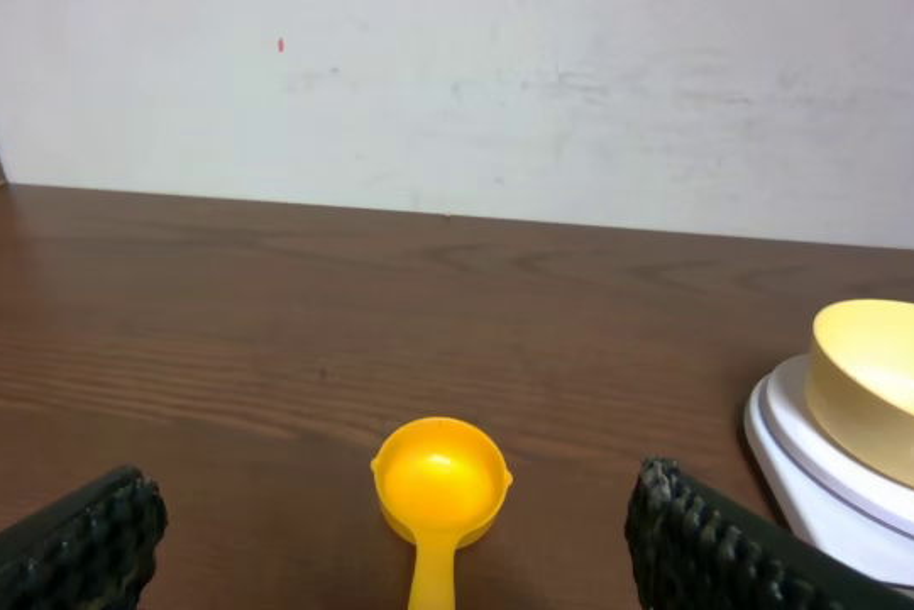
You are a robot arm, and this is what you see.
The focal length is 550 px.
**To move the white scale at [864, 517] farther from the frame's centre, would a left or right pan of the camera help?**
Left

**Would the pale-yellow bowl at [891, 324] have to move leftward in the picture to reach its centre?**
Yes

